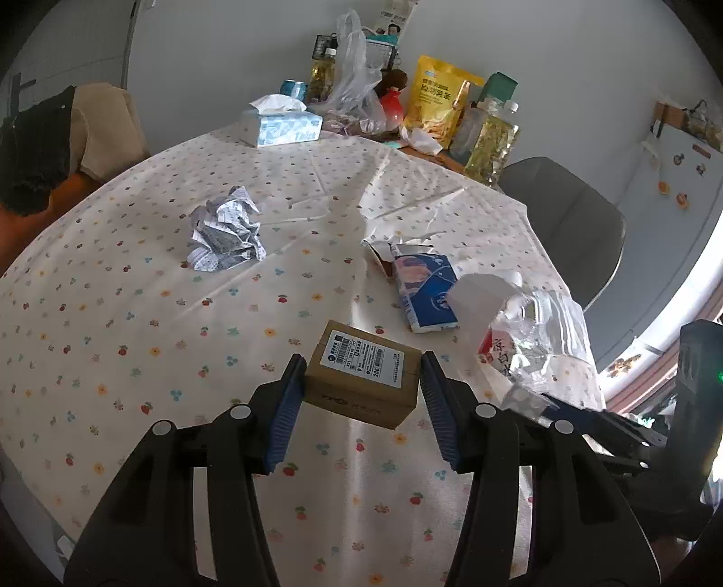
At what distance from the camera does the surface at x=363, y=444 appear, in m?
That's 0.137 meters.
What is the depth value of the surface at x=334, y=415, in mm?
Around 145 millimeters.
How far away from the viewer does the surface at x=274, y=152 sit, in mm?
I'd estimate 405 millimeters.
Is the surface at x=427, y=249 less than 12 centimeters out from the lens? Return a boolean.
False
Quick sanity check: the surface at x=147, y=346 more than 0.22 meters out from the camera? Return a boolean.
False
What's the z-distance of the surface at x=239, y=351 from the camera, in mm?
Its depth is about 157 millimeters.
